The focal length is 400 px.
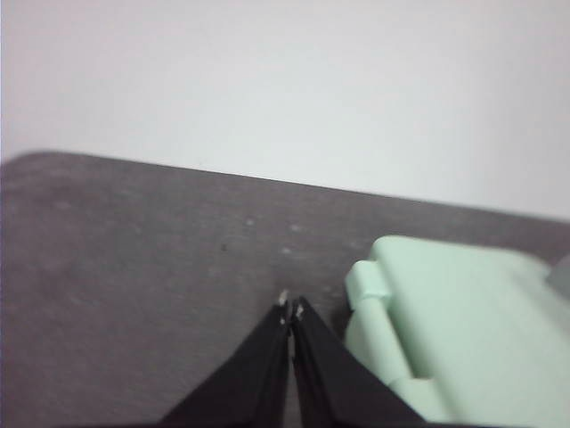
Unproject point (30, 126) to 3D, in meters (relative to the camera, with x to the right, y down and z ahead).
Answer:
(-0.425, -0.144, 0.662)

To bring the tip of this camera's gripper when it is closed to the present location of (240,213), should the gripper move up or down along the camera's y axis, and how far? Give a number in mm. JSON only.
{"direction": "up", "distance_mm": 31}

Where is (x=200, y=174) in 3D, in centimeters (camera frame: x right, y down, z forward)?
(-15.5, -6.9, 69.2)

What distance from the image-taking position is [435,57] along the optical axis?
666mm

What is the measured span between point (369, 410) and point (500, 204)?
82.1 centimetres

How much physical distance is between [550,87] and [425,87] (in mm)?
220

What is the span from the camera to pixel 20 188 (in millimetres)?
523

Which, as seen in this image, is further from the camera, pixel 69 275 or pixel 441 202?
pixel 441 202

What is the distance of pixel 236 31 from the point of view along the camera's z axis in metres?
0.63

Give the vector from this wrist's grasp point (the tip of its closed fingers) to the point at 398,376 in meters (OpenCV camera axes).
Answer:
(0.058, 0.060, 0.102)

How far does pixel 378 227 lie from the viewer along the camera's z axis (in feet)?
2.01

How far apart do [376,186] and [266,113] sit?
0.24 metres

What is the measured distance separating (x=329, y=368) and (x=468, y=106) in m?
0.72

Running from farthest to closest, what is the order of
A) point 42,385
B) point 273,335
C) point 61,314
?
point 61,314 → point 42,385 → point 273,335

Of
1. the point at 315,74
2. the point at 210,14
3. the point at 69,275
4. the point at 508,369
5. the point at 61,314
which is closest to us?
the point at 508,369

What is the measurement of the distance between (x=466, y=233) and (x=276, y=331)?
2.024 ft

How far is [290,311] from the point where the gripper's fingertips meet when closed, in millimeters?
14

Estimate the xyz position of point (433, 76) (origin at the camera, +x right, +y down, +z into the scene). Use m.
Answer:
(0.236, -0.230, 0.678)

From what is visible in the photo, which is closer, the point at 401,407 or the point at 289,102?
the point at 401,407

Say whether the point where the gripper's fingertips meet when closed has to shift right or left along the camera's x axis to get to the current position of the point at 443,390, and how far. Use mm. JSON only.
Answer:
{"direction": "right", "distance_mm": 78}

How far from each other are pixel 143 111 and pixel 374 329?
55.5 cm

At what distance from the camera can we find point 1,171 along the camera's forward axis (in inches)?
22.18

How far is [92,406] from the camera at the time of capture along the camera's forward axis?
25.9 centimetres

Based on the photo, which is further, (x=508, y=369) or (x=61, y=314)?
(x=61, y=314)

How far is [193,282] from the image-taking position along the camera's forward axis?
0.40 meters

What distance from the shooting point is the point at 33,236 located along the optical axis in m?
0.42

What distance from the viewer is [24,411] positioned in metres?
0.25
